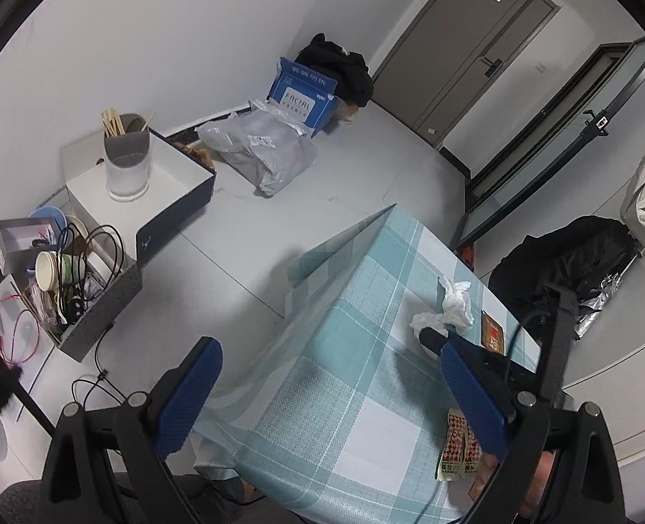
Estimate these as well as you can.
| pixel (520, 138) camera depth (cm) | 149.7 |
| Distance (pixel (550, 199), pixel (196, 95)) (cm) | 135.5 |
| camera range to pixel (521, 193) (cm) | 81.3 |
| pixel (354, 393)/pixel (421, 366) farther from lens | pixel (421, 366) |
| range to pixel (196, 95) (cm) | 69.2 |
